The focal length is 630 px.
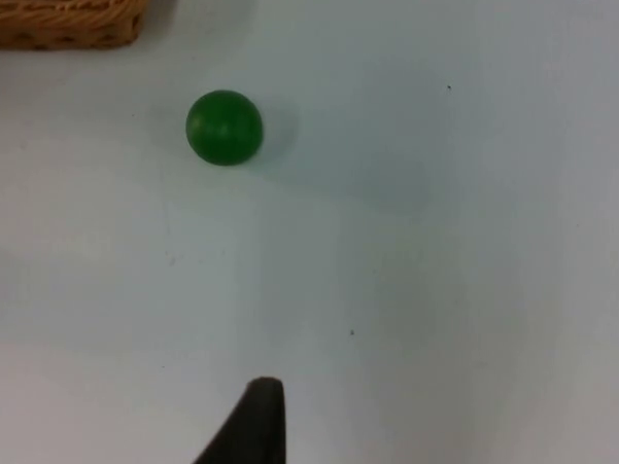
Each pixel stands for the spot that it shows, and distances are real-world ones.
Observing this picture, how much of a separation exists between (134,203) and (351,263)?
13.7 cm

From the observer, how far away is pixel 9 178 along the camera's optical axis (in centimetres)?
39.1

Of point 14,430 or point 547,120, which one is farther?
point 547,120

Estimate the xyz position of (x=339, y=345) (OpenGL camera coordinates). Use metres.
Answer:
(0.017, -0.065, -0.359)

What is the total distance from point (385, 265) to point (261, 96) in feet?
0.446

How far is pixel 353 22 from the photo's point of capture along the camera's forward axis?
0.421 meters

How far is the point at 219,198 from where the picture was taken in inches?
15.19

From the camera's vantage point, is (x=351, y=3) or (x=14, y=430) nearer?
(x=14, y=430)

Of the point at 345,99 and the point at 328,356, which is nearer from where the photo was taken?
the point at 328,356

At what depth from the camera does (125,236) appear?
37.9cm

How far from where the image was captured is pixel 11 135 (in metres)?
0.399

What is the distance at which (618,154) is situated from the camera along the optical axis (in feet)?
1.285

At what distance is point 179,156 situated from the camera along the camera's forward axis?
1.293ft

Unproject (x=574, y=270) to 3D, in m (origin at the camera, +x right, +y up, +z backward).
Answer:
(0.155, -0.023, -0.370)

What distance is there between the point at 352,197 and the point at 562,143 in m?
0.135

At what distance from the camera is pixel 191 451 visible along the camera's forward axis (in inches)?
13.49

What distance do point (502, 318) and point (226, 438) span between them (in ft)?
0.975
